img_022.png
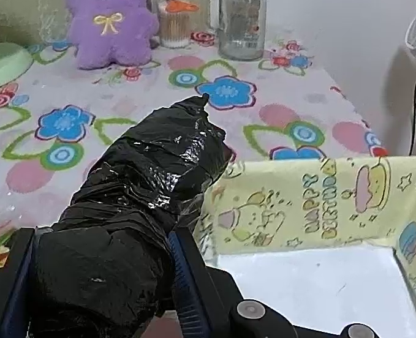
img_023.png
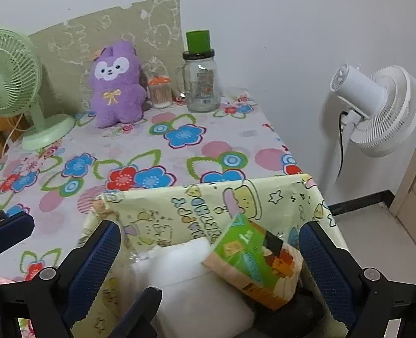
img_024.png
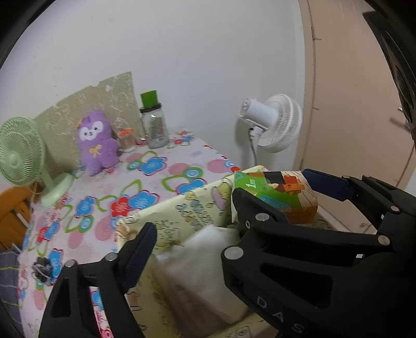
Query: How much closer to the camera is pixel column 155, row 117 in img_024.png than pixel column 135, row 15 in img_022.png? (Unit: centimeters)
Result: 9.2 cm
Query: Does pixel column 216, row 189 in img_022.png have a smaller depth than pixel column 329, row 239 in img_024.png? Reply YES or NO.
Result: NO
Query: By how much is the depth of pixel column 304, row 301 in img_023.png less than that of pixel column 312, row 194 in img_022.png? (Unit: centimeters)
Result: 10.3 cm
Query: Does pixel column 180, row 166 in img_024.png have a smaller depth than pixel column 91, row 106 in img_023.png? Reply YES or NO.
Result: YES
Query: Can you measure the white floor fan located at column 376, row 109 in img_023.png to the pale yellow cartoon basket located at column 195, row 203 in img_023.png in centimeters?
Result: 60.0 cm
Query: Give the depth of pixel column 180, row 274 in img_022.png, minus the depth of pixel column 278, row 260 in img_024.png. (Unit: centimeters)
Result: 5.1 cm
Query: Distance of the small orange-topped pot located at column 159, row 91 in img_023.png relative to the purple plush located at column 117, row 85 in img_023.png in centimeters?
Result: 10.8 cm
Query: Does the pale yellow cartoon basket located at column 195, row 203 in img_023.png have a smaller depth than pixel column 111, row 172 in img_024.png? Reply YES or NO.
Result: YES
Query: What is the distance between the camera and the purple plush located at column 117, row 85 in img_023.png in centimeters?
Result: 50.8 cm
